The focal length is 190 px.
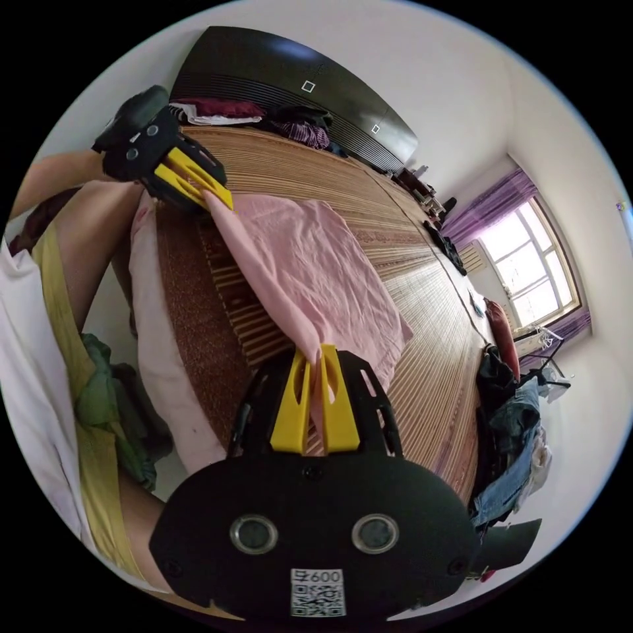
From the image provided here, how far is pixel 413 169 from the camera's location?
7.162ft
